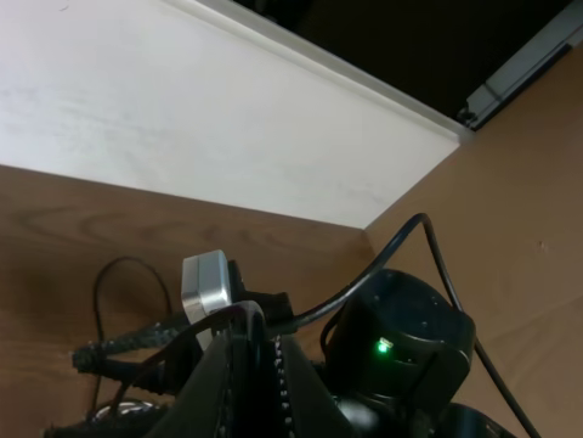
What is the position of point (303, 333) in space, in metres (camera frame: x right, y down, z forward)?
(0.021, 0.228, 0.789)

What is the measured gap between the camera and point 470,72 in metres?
0.893

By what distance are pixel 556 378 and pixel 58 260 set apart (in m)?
0.936

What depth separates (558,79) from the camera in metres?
0.870

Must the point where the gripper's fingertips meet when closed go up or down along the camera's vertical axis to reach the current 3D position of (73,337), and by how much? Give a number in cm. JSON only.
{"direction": "down", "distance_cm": 12.9}

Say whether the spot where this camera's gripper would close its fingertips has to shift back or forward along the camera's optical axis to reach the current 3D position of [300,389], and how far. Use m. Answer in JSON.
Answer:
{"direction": "back", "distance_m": 0.026}

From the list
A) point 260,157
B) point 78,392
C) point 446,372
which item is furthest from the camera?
point 260,157

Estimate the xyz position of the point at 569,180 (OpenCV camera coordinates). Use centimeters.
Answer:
(55.0, -7.6, 83.2)

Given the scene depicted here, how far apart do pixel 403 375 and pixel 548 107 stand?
880mm

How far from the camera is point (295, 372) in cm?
7.4

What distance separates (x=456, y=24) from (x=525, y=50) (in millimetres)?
235

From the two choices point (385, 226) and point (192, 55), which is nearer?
point (192, 55)

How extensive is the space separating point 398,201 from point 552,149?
367 millimetres

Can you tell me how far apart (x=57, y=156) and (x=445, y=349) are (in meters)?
0.649

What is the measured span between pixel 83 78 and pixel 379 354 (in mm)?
544

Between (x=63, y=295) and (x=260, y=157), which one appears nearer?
(x=63, y=295)

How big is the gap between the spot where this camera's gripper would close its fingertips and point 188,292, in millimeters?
110

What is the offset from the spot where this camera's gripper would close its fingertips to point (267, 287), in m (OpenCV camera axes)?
(-0.040, 0.107, 0.714)

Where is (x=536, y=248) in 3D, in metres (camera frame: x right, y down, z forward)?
(0.505, 0.062, 0.862)

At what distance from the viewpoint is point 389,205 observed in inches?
44.63

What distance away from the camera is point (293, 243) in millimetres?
951

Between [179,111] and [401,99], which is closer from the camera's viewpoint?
[179,111]

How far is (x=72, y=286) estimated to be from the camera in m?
0.556

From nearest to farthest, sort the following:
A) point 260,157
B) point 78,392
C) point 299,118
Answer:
point 78,392 < point 299,118 < point 260,157

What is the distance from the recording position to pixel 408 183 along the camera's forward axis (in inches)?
42.38

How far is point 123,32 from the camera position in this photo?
505 mm

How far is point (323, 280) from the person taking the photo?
93.9 centimetres
